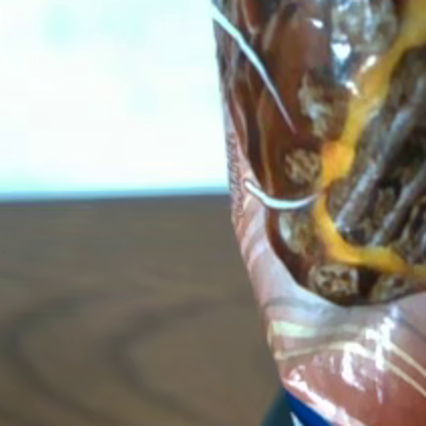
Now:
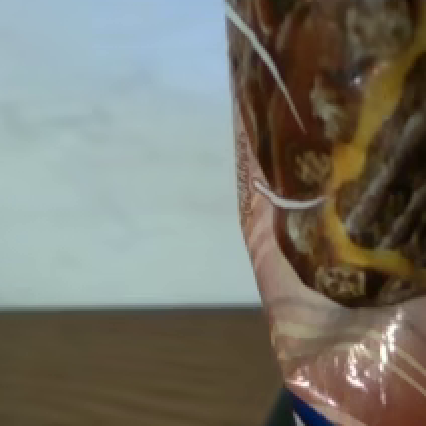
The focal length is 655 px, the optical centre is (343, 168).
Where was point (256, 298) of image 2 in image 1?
hidden
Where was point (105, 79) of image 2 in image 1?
out of view
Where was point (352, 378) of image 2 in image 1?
moved
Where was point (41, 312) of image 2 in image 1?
[79, 199]
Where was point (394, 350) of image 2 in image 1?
moved
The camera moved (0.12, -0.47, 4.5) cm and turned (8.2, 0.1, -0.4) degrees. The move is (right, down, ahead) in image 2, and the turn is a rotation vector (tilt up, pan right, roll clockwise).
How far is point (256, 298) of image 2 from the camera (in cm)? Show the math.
Match in image 1: hidden, so can't triangulate
Depth by eye ~ 35.0 cm
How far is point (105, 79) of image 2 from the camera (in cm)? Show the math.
Match in image 1: out of view, so can't triangulate
Depth by eye ~ 24.7 cm
